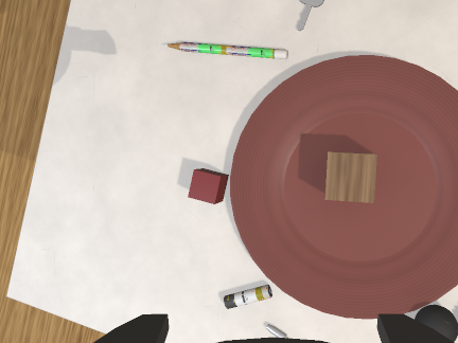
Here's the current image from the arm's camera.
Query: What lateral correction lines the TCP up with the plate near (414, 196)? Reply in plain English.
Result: I need to move sideways to line up with the plate near (414, 196), and the move is 140 millimeters to the right.
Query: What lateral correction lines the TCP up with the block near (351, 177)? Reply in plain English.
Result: I need to move sideways to line up with the block near (351, 177), and the move is 72 millimeters to the right.
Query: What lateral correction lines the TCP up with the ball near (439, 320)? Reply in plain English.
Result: I need to move sideways to line up with the ball near (439, 320), and the move is 154 millimeters to the right.
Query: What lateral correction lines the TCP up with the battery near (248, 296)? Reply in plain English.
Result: I need to move sideways to line up with the battery near (248, 296), and the move is 24 millimeters to the left.
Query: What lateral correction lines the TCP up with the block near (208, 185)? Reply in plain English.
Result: I need to move sideways to line up with the block near (208, 185), and the move is 64 millimeters to the left.
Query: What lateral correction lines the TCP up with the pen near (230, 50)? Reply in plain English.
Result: I need to move sideways to line up with the pen near (230, 50), and the move is 43 millimeters to the left.
